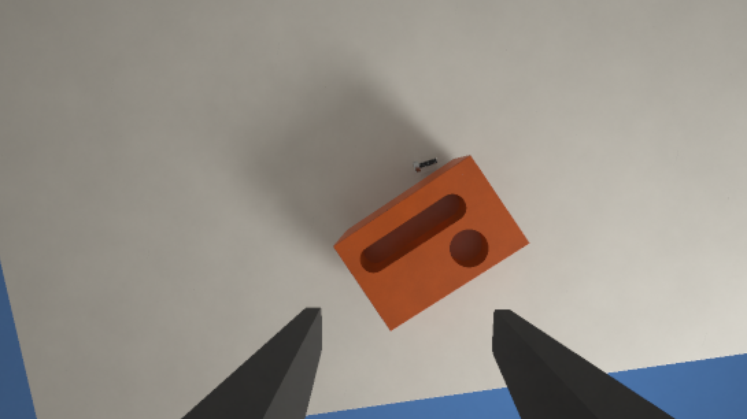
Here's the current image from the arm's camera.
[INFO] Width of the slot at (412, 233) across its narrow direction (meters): 0.022 m
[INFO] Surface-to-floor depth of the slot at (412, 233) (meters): 0.029 m
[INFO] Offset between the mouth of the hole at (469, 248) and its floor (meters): 0.019 m
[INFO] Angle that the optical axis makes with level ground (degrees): 82°
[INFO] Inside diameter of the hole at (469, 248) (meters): 0.031 m
